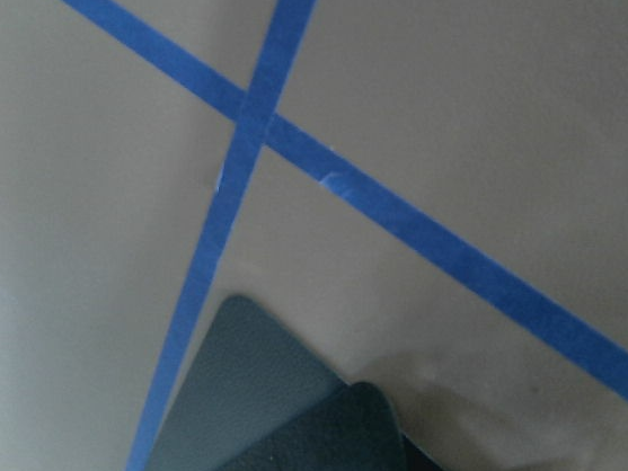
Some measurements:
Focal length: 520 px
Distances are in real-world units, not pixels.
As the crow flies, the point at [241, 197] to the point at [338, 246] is 35 mm.
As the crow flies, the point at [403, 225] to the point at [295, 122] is 41 mm.
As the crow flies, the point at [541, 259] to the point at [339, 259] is 55 mm.
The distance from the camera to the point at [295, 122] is 144 mm.
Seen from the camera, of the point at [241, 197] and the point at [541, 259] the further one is the point at [241, 197].
